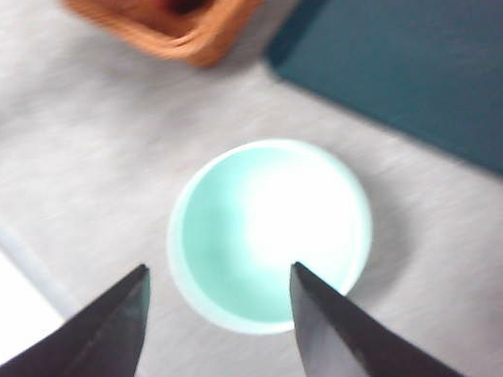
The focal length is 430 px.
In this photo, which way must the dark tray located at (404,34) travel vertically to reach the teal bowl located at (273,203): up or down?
down

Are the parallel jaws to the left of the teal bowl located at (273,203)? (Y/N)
Y.

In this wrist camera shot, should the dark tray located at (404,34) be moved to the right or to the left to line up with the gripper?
left

